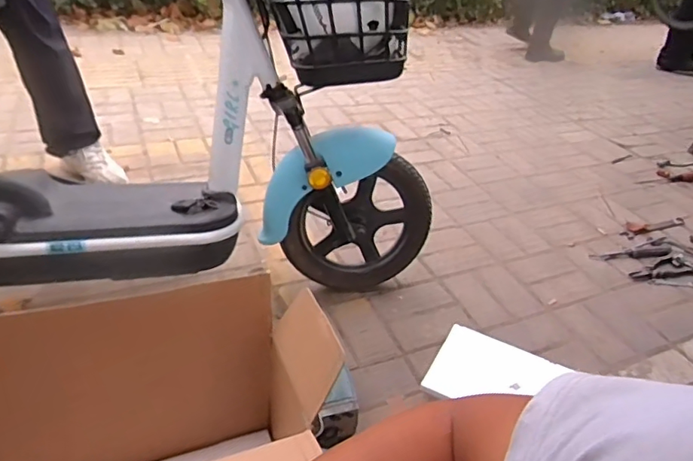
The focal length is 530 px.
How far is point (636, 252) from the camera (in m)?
1.492
